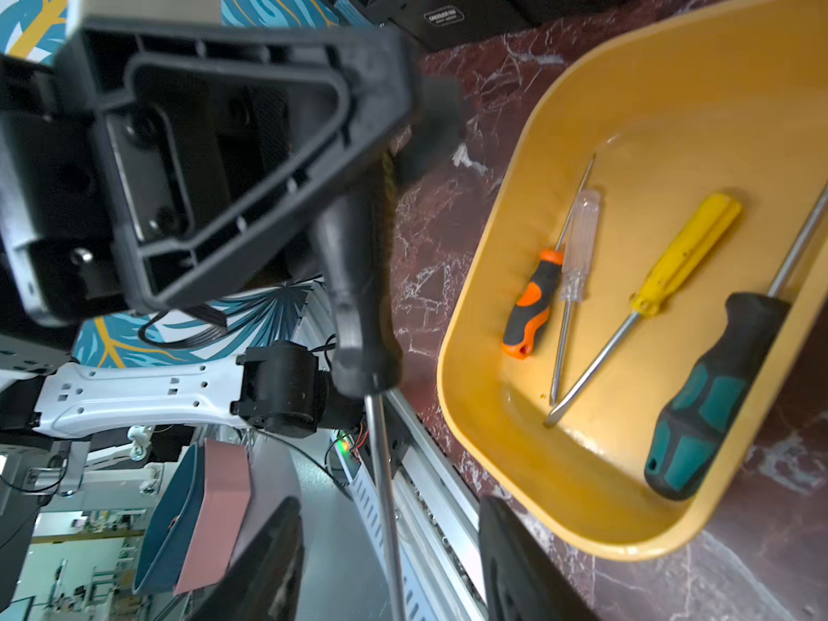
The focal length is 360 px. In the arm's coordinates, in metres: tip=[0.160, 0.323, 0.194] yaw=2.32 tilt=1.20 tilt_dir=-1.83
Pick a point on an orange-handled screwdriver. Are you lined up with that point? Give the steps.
Orange-handled screwdriver: at (530, 311)
Where the gripper would land, going straight down: (652, 508)
Error right in the image ≈ -0.041 m
Error up in the image ≈ 0.117 m
Image right, in the arm's axes = (cos(yaw), sin(yaw)) = (cos(2.32), sin(2.32)) = (-0.681, 0.732)
Image up, in the arm's axes = (-sin(yaw), cos(yaw)) = (-0.732, -0.681)
Move = error right × image right + error up × image up = -0.041 × (-0.681, 0.732) + 0.117 × (-0.732, -0.681) = (-0.058, -0.110) m
Goal = tip + move = (0.160, 0.323) + (-0.058, -0.110) = (0.102, 0.213) m
Length of the move = √((-0.058)² + (-0.110)²) = 0.124 m
Lined up (within 0.02 m)? 0.124 ≥ 0.02, so no
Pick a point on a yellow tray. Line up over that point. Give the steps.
Yellow tray: at (728, 100)
Where the gripper would land, going straight down: (652, 508)
Error right in the image ≈ 0.091 m
Error up in the image ≈ 0.191 m
Image right, in the arm's axes = (cos(yaw), sin(yaw)) = (cos(2.32), sin(2.32)) = (-0.681, 0.732)
Image up, in the arm's axes = (-sin(yaw), cos(yaw)) = (-0.732, -0.681)
Move = error right × image right + error up × image up = 0.091 × (-0.681, 0.732) + 0.191 × (-0.732, -0.681) = (-0.202, -0.063) m
Goal = tip + move = (0.160, 0.323) + (-0.202, -0.063) = (-0.042, 0.260) m
Length of the move = √((-0.202)² + (-0.063)²) = 0.212 m
Lined up before moving (within 0.02 m)? 0.212 ≥ 0.02, so no
